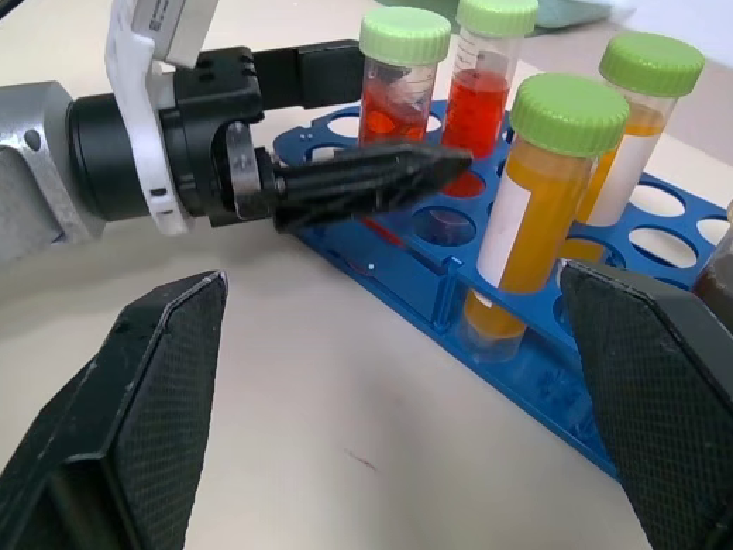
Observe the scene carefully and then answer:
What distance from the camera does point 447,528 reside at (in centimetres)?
19.1

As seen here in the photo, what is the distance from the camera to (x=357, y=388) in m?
0.229

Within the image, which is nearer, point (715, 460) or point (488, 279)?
point (715, 460)

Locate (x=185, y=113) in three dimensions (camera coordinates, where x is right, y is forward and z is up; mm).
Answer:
(-62, 185, 55)

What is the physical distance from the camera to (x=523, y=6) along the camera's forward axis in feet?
0.767

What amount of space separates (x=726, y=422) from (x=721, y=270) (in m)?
0.100

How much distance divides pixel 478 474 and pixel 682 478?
14.4cm

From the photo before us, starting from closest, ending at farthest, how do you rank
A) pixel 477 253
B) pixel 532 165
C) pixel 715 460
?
pixel 715 460, pixel 532 165, pixel 477 253

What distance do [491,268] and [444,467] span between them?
0.243 ft

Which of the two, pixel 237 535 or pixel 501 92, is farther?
pixel 501 92

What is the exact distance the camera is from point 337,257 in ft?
0.888

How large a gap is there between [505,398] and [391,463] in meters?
0.057

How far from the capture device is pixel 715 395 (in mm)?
65

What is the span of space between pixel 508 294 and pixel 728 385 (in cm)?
14.0

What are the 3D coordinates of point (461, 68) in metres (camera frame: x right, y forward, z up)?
(0.043, 0.253, 0.094)

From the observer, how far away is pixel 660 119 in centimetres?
20.9

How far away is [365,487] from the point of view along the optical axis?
0.198 metres

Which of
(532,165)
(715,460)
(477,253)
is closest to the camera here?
(715,460)

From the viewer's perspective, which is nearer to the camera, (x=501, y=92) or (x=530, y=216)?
(x=530, y=216)

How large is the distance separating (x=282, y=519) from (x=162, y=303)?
0.132 m

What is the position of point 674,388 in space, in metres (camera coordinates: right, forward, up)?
(0.038, 0.071, -0.014)

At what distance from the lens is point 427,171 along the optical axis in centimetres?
21.3

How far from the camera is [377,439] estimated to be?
212 millimetres
